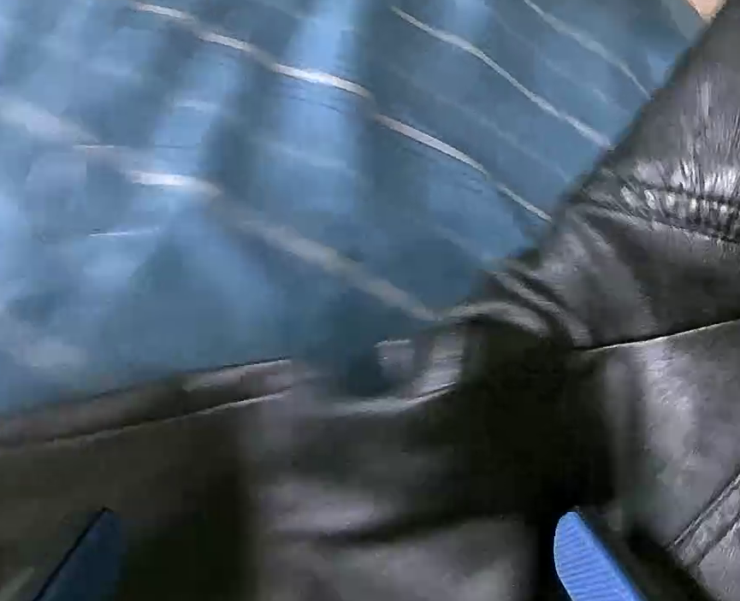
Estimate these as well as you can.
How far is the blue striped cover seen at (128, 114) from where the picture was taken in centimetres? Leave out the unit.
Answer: 15.5
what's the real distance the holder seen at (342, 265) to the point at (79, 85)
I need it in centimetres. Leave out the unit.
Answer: Can't see any holder.
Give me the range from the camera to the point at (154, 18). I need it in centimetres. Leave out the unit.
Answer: 16.7
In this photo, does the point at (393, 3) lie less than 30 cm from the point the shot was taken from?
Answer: Yes.
